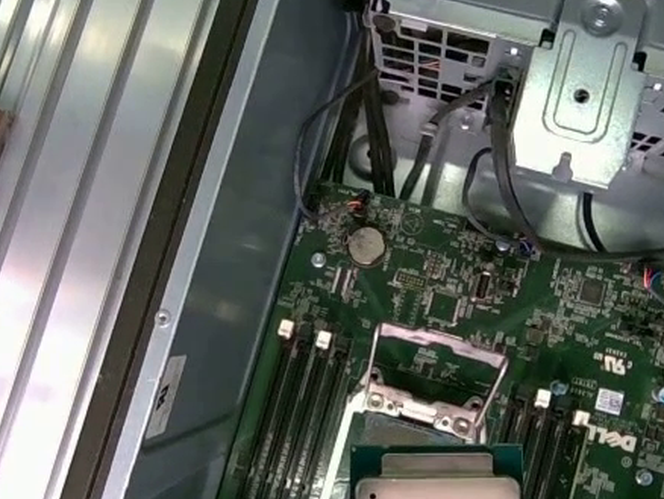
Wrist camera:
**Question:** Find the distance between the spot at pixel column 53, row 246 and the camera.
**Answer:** approximately 37.7 cm

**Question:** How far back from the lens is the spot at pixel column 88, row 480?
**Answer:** approximately 18.1 cm

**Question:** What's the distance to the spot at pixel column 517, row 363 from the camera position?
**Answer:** approximately 31.1 cm

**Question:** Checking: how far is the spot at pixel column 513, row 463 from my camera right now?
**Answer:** approximately 15.8 cm

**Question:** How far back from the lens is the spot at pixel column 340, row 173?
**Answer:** approximately 34.2 cm

